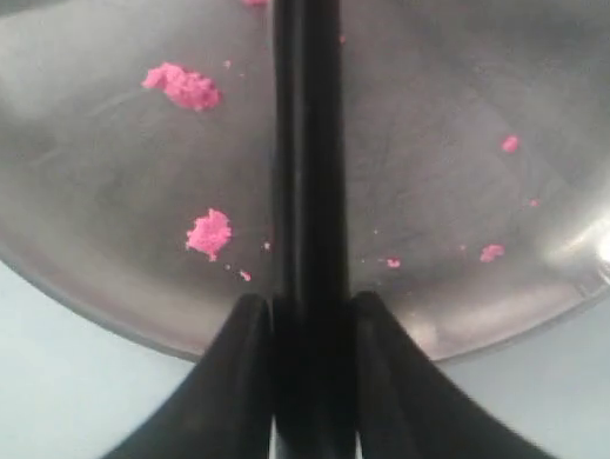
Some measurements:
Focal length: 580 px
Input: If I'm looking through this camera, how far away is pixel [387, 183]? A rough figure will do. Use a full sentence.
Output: Looking through the camera, pixel [387, 183] is about 17 centimeters away.
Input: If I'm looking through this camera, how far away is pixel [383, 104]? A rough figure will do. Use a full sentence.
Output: Looking through the camera, pixel [383, 104] is about 16 centimeters away.
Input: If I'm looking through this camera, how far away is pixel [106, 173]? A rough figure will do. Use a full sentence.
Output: Looking through the camera, pixel [106, 173] is about 17 centimeters away.
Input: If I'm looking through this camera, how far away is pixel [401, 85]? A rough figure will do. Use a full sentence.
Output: Looking through the camera, pixel [401, 85] is about 16 centimeters away.
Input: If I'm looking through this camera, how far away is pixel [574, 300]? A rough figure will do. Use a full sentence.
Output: Looking through the camera, pixel [574, 300] is about 17 centimeters away.
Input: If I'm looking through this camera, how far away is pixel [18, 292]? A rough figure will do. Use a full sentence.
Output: Looking through the camera, pixel [18, 292] is about 19 centimeters away.
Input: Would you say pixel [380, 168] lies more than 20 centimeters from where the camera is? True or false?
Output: False
